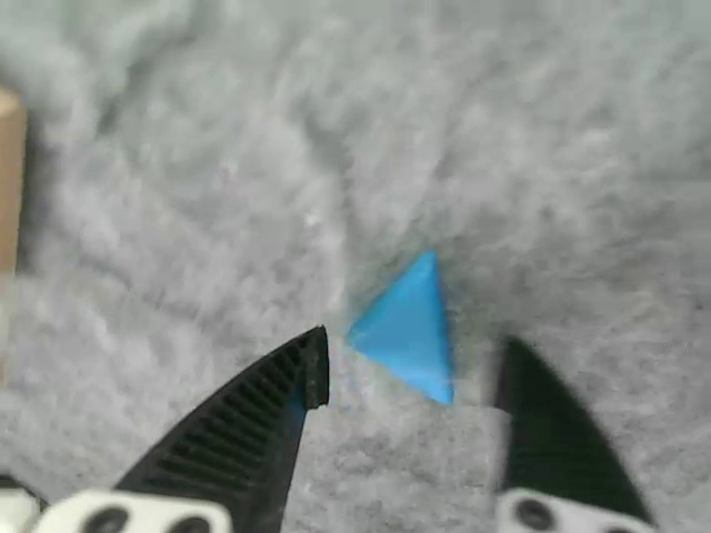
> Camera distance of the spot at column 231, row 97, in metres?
approx. 0.102m
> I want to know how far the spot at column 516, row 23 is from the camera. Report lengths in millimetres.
approx. 87mm
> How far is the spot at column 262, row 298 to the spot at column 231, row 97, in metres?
approx. 0.053m
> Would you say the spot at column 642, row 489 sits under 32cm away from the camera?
yes
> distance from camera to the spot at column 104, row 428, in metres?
approx. 0.181m
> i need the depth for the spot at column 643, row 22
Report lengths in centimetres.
approx. 8.5cm
